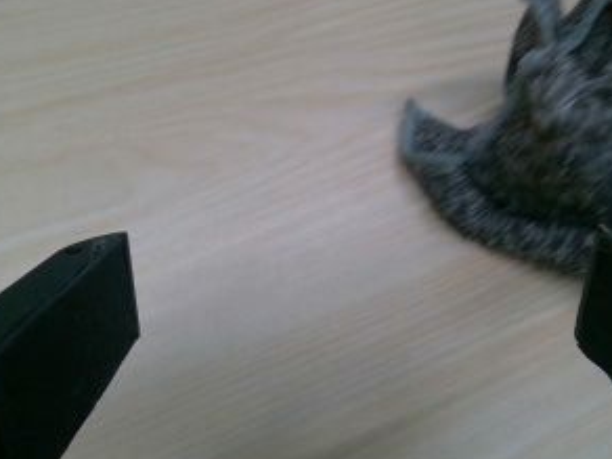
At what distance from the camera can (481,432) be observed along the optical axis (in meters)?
0.131

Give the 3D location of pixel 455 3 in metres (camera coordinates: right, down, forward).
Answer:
(0.080, -0.121, 0.239)

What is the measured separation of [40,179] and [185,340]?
86 millimetres

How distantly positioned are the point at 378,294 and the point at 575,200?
0.249 feet

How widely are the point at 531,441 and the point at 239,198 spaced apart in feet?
0.400

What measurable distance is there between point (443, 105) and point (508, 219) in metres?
0.062

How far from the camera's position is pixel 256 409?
0.132 meters

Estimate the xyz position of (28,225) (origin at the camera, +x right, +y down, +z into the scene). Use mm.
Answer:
(-97, -1, 160)

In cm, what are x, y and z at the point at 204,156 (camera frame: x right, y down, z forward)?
(-4.0, -2.9, 17.9)

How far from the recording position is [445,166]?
0.567 ft

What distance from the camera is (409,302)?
5.93 inches

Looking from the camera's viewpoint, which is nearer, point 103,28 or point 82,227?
point 82,227

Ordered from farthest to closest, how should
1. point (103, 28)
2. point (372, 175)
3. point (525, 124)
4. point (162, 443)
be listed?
1. point (103, 28)
2. point (372, 175)
3. point (525, 124)
4. point (162, 443)

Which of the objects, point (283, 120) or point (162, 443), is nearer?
point (162, 443)

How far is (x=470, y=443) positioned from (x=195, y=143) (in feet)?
0.466

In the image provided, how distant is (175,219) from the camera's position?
0.536ft

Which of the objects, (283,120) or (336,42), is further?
(336,42)

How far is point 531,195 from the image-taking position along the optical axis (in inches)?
6.39

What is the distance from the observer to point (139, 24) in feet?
0.715

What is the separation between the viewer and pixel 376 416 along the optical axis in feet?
0.434

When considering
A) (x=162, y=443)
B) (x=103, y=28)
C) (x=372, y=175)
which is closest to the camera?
(x=162, y=443)

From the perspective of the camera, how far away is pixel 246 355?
140 mm

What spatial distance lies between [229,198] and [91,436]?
87 millimetres
